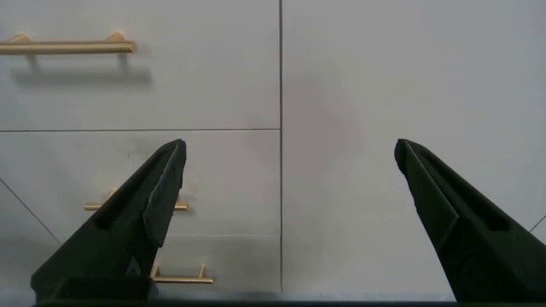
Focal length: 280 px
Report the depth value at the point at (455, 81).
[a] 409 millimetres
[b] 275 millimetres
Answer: [b] 275 millimetres
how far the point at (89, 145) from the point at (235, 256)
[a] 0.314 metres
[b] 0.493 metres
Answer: [a] 0.314 metres
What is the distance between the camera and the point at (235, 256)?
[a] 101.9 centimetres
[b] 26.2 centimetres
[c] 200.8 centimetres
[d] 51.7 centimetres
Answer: [d] 51.7 centimetres
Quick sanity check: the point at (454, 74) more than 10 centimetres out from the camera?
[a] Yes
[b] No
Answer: [a] Yes
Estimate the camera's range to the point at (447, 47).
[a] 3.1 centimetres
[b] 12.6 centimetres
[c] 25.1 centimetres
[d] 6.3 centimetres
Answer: [c] 25.1 centimetres
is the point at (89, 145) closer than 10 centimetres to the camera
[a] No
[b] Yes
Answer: [a] No
